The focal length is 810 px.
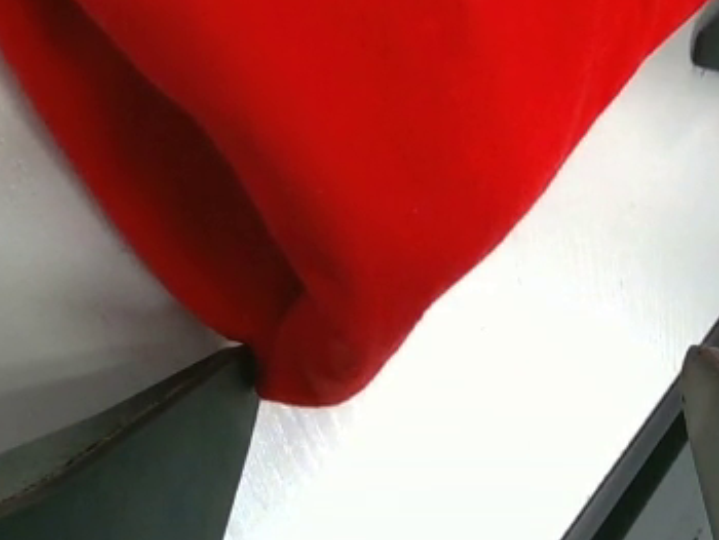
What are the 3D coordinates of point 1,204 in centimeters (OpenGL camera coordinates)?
(-4.5, 0.8, -10.8)

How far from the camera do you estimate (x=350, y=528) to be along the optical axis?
171 millimetres

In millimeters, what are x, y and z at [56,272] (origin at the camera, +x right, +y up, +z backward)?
(-41, 0, -115)

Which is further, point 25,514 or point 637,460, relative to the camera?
point 637,460

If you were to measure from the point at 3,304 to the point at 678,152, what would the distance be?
7.77 inches

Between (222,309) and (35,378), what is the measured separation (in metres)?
0.03

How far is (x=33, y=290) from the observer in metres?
0.11

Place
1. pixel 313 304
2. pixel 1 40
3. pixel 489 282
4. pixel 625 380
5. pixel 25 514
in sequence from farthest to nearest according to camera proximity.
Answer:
pixel 625 380 → pixel 489 282 → pixel 313 304 → pixel 1 40 → pixel 25 514

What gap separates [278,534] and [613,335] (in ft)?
0.40

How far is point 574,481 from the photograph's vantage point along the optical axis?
0.774 ft

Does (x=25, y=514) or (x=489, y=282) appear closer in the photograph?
(x=25, y=514)

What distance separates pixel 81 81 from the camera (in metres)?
0.11

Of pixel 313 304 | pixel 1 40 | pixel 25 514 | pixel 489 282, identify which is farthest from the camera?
pixel 489 282

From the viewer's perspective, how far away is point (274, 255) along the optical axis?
13.2 centimetres

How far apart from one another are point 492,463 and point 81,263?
0.12 metres

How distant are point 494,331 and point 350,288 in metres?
0.08

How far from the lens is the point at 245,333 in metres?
0.14

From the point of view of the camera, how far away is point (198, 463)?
0.417ft

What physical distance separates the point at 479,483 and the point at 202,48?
0.14 m

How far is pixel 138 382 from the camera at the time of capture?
0.13 m

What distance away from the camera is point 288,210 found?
4.56 inches

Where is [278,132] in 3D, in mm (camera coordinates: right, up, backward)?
(-10, 18, -109)

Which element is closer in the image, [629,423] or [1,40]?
[1,40]
